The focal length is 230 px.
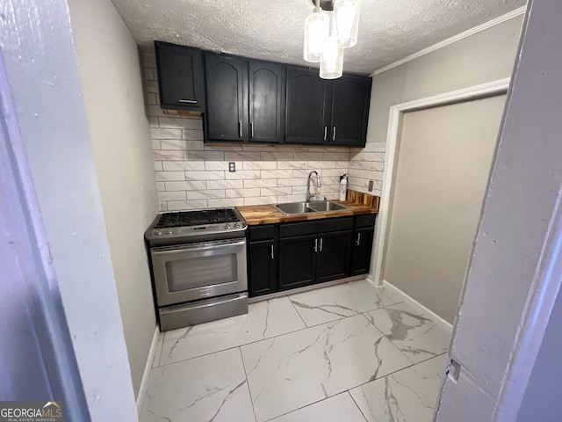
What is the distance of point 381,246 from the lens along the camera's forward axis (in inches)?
98.4

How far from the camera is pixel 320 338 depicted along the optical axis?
72.0 inches

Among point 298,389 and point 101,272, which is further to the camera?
point 298,389

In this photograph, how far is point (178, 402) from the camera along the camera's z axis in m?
1.34

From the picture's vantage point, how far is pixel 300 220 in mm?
2203

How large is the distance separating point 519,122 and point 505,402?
546mm

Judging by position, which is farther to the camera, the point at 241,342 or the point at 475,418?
the point at 241,342

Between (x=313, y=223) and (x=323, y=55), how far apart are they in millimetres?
1425

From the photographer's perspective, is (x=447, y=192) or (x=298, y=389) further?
(x=447, y=192)

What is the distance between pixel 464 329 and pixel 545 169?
367 millimetres

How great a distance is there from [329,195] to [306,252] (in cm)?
92

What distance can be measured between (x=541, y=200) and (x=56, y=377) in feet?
2.68

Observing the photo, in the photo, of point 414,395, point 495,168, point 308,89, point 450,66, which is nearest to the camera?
point 495,168

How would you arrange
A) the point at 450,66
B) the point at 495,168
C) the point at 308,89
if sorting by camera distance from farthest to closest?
the point at 308,89 > the point at 450,66 > the point at 495,168

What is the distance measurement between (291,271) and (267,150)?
1.32m

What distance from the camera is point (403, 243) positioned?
92.4 inches

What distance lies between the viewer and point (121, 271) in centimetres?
117

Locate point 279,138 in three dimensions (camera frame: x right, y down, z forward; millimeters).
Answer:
(-13, -724, 2268)

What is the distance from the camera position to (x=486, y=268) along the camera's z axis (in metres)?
0.47

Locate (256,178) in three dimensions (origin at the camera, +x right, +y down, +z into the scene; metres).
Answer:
(-0.27, -0.36, 2.55)

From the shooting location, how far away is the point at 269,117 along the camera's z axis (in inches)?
86.0

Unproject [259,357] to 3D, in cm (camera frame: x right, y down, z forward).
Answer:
(-16, 106, 165)

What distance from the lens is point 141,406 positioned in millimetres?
1314
